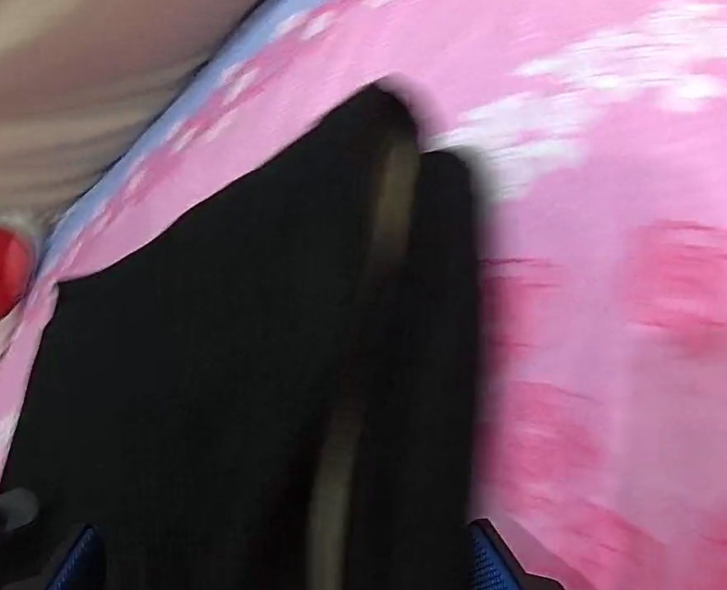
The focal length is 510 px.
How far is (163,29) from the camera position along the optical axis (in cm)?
45.5

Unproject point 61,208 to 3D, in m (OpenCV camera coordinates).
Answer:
(-0.516, -0.176, 0.774)

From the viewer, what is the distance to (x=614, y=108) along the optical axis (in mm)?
142

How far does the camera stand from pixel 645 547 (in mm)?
84

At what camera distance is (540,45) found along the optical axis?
18.0 centimetres

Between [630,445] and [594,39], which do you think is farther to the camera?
[594,39]

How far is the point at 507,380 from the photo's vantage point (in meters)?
0.127

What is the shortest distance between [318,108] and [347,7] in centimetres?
12.5

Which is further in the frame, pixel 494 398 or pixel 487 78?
pixel 487 78

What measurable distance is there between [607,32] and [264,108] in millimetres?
253

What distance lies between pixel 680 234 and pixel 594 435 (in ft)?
0.183

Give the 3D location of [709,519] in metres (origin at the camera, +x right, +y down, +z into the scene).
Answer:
(0.072, 0.039, 0.078)

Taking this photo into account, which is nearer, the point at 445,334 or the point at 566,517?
the point at 566,517

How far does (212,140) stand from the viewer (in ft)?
1.318

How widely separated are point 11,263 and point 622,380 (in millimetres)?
947

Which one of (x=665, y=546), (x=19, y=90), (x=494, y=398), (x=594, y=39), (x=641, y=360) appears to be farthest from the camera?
(x=19, y=90)

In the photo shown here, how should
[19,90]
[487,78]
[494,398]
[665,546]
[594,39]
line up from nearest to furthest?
1. [665,546]
2. [494,398]
3. [594,39]
4. [487,78]
5. [19,90]

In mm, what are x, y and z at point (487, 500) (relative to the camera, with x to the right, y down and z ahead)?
(31, 48, 114)

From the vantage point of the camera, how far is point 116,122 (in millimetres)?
597

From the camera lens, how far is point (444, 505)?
110 millimetres

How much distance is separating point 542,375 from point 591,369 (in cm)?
1.3

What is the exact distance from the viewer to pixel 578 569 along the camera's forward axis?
9.0 cm
